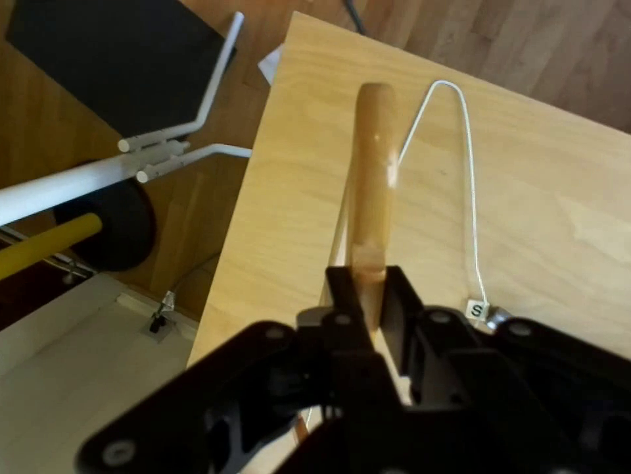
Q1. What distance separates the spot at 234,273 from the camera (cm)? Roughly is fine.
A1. About 52 centimeters

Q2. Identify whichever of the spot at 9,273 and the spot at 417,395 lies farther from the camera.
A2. The spot at 9,273

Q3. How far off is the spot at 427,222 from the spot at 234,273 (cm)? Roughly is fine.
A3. About 21 centimeters

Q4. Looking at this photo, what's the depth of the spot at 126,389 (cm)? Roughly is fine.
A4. About 121 centimeters

